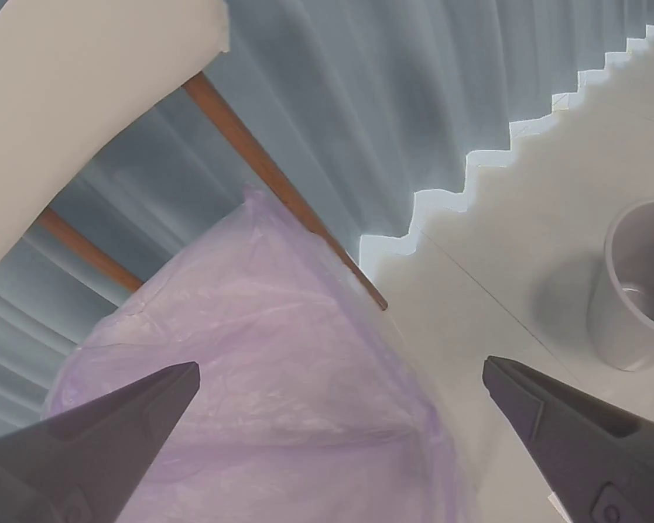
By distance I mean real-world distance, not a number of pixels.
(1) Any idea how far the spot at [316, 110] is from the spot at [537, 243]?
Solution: About 56.6 centimeters.
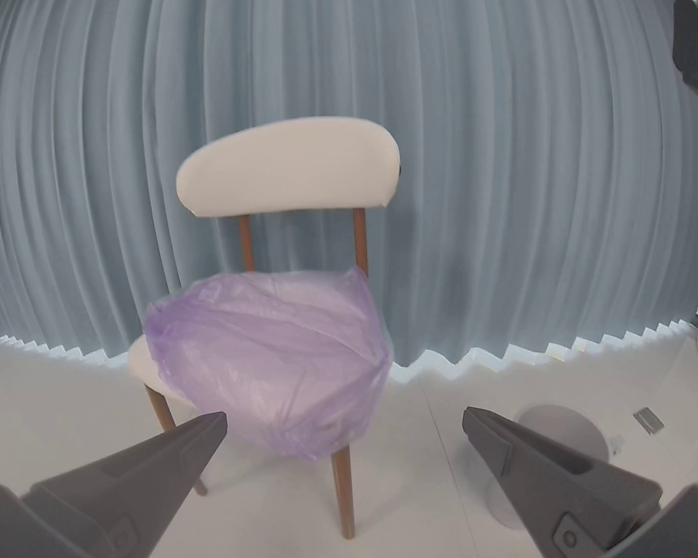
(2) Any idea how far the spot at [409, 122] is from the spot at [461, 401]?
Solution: About 86.8 centimeters.
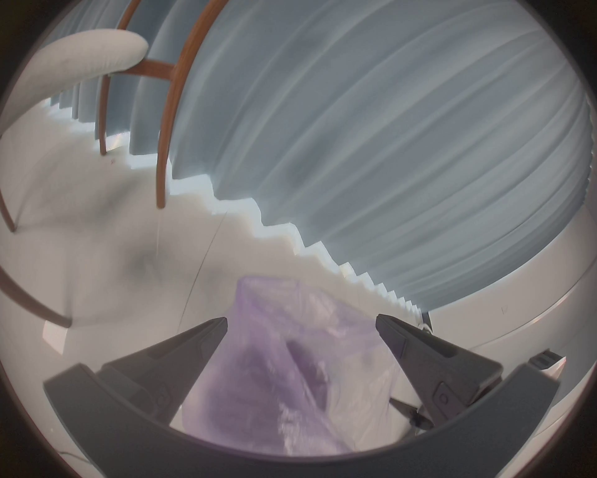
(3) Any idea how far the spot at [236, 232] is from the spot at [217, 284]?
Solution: About 20.2 centimeters.
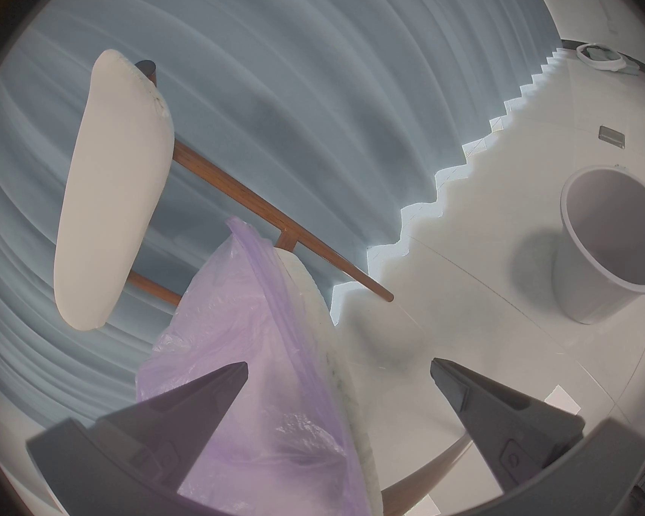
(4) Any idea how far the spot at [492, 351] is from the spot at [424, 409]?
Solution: About 20.5 centimeters.
